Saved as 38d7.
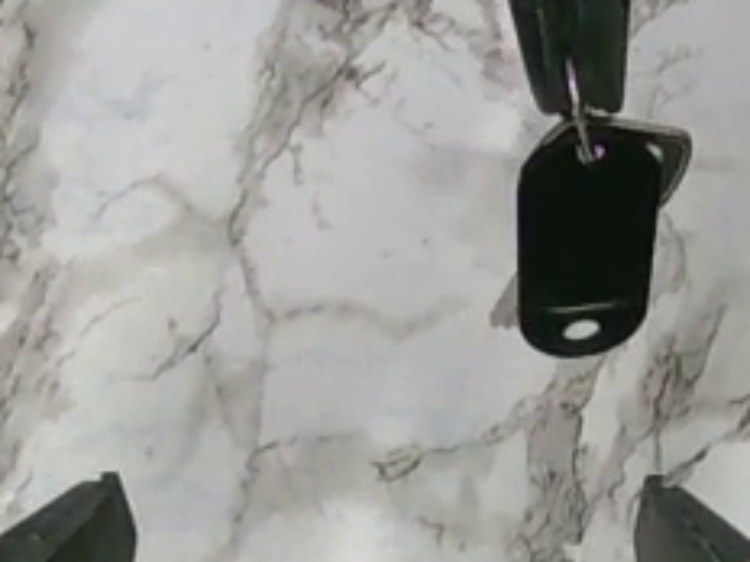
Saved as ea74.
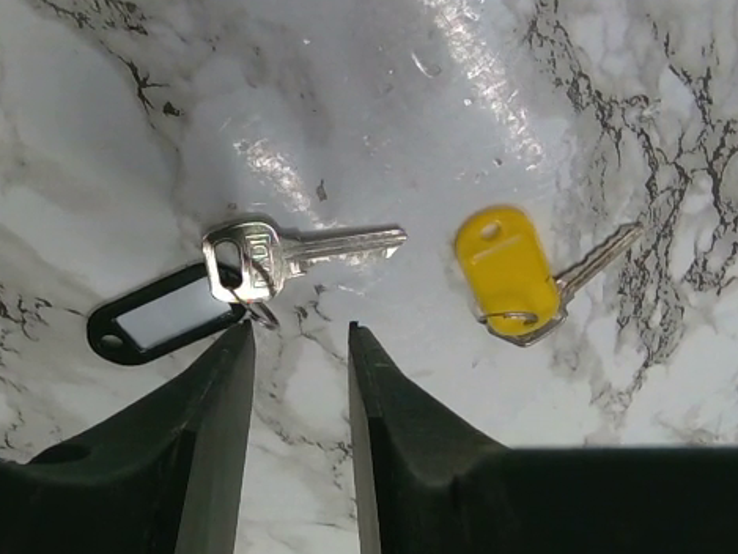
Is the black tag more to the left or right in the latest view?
left

